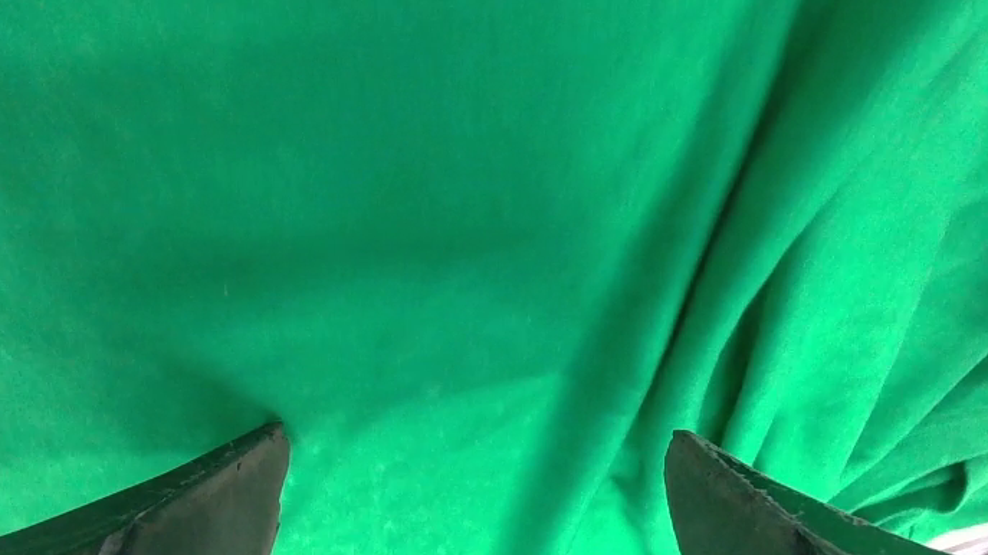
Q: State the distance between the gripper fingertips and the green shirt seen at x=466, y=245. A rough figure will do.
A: 48mm in a straight line.
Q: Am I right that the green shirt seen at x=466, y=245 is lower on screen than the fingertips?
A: No.
